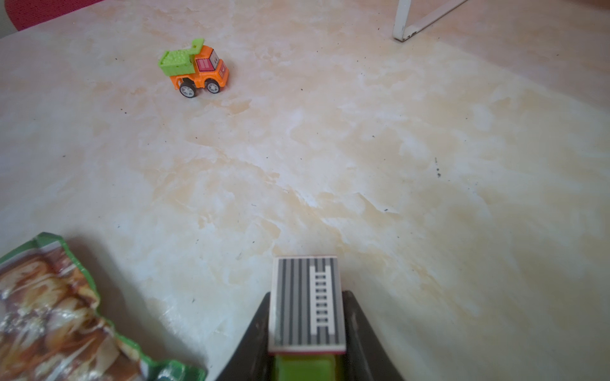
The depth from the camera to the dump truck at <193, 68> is 18.1 cm.
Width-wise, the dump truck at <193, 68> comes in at 4.6 cm.
